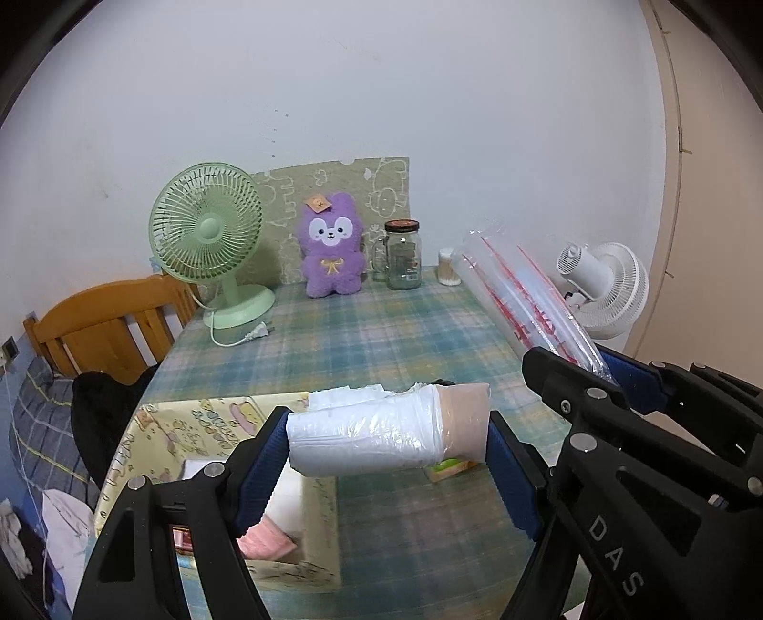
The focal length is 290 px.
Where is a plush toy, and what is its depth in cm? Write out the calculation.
Location: (329, 235)
Edge pixels: (301, 248), (359, 241)
Apparent span = √((359 - 301)² + (248 - 241)²) = 58 px
Real span ≈ 12.2 cm
Depth = focal length × real span / apparent span = 290 × 12.2 / 58 = 61.0 cm
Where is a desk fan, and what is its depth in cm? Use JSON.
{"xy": [205, 227], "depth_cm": 38.5}
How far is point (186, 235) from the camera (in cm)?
38.1
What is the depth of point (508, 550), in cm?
19.0
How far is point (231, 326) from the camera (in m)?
0.531
